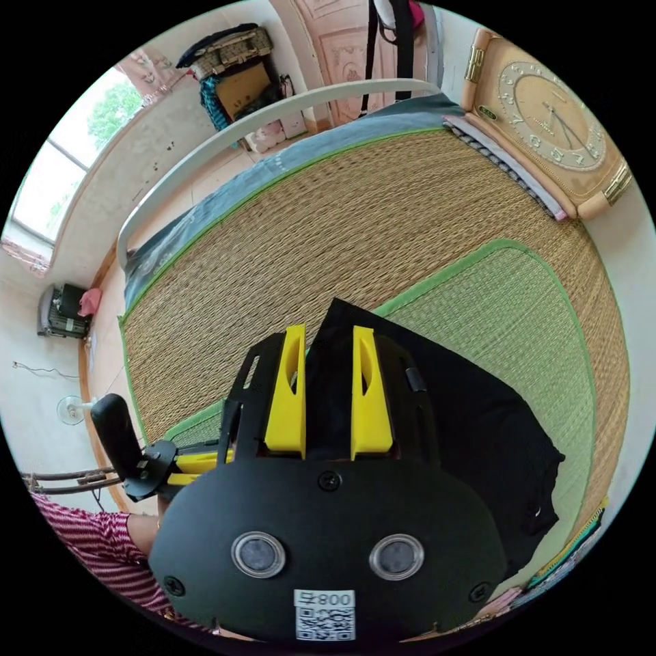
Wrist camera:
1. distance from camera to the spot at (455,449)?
About 7.2 inches
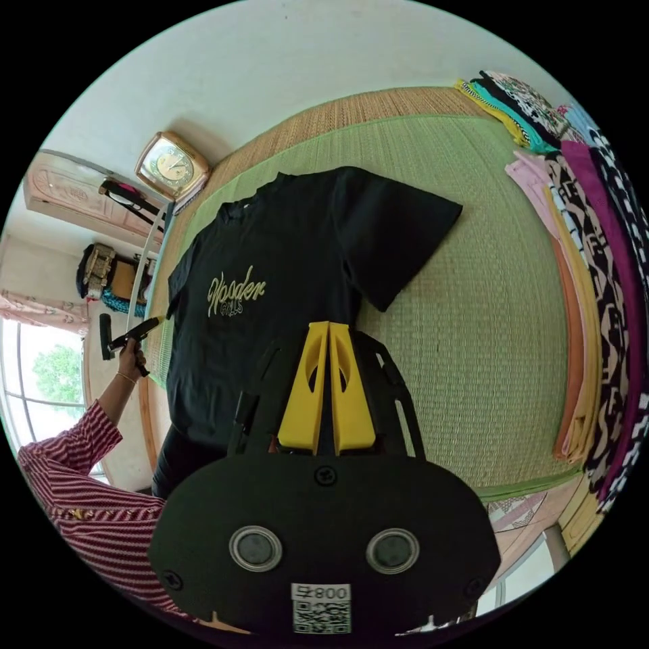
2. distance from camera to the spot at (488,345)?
About 7.9 inches
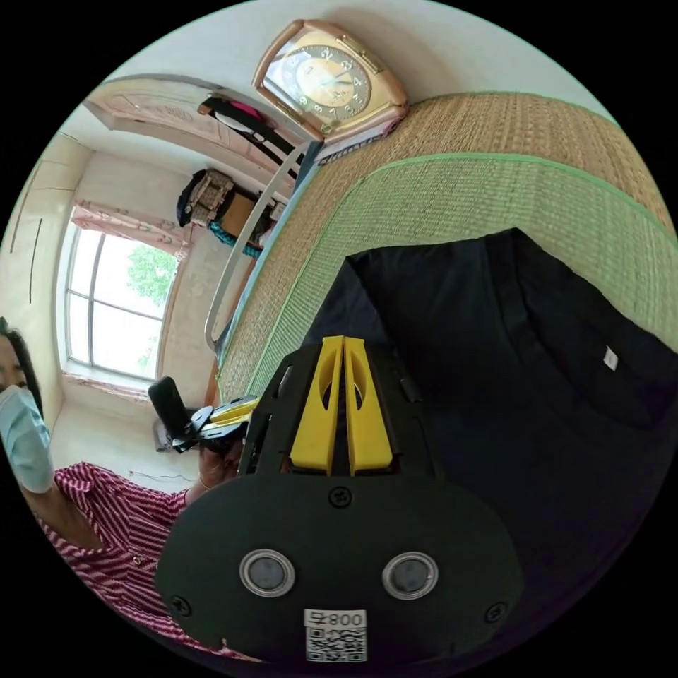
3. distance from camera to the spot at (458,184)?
About 7.5 inches
